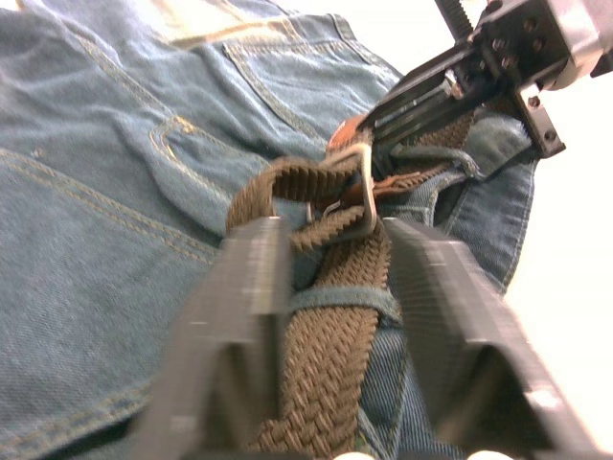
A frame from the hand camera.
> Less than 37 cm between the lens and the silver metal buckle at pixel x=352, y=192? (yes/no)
Yes.
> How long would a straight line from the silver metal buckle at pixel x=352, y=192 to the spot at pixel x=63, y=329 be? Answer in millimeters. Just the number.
136
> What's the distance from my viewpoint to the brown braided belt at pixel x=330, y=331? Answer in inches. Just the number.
5.3
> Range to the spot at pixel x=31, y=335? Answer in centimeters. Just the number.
14.6
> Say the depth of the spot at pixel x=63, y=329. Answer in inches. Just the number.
5.9
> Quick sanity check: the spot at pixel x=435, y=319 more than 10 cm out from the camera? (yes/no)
No.
